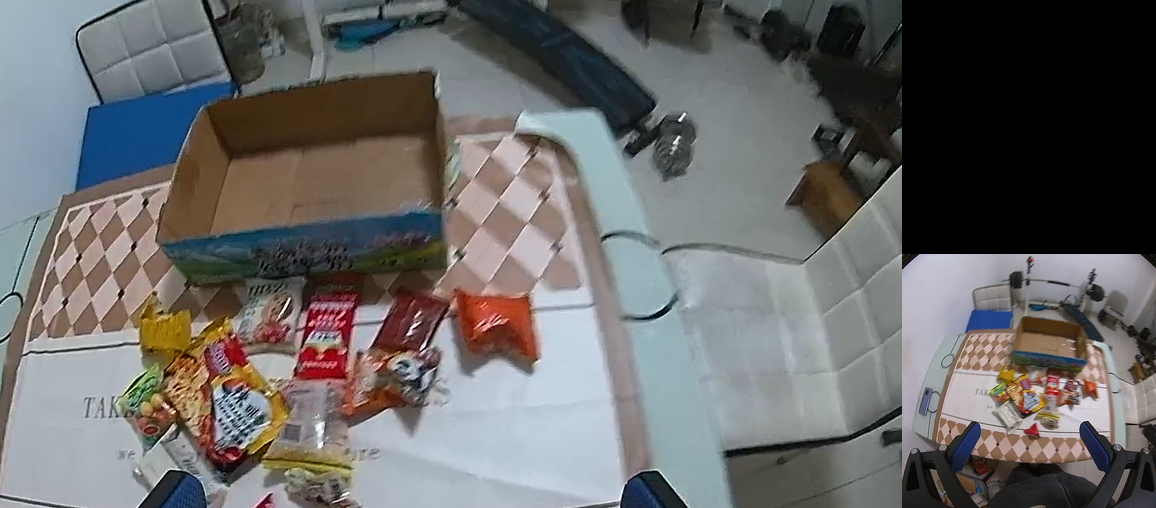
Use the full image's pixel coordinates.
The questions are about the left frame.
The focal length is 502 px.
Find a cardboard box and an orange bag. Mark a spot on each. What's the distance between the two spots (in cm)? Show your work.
Cardboard box: pixel (307, 250), depth ≈ 55.0 cm
Orange bag: pixel (495, 326), depth ≈ 52.5 cm
Gap in the image plane ≈ 22.4 cm
Depth gap = 55.0 − 52.5 = 2.5 cm
Straight-line distance = √(gap in the image plane² + depth gap²) = √(22.4² + 2.5²) = 22.5 cm
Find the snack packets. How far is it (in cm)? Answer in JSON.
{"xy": [328, 381], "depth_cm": 53.3}
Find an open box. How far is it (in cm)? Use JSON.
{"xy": [311, 179], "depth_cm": 66.7}
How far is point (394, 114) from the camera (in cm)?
65.6
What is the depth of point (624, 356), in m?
0.516
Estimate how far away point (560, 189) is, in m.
0.623
